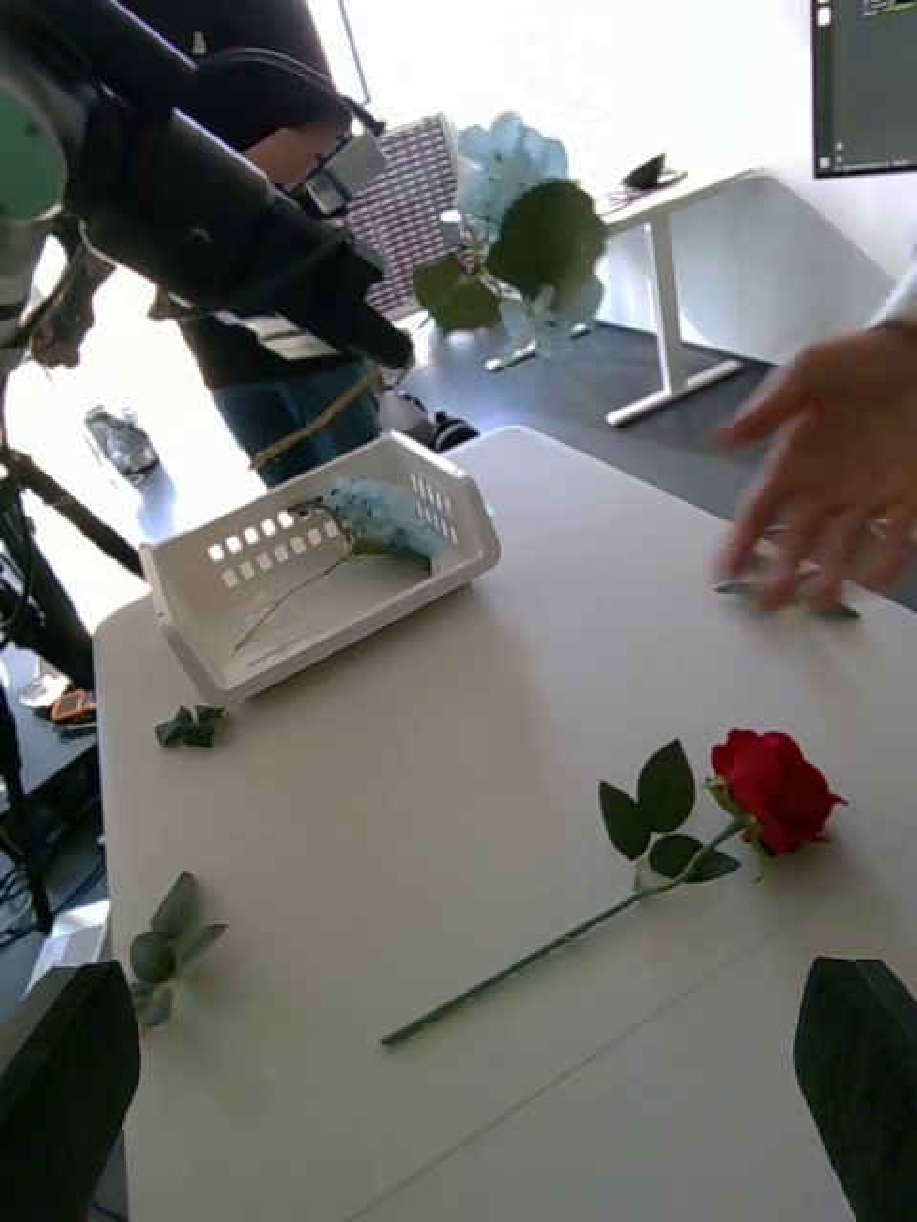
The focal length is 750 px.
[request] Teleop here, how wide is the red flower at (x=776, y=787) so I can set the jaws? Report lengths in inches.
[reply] 2.2
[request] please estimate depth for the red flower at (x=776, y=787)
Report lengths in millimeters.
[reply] 485
